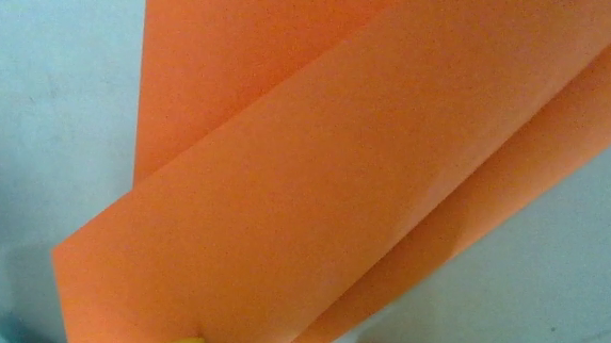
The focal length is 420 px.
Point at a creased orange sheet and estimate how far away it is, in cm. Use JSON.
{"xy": [239, 241], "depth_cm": 8.4}
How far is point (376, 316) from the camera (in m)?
0.085
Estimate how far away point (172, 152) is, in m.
0.092
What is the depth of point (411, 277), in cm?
7.8
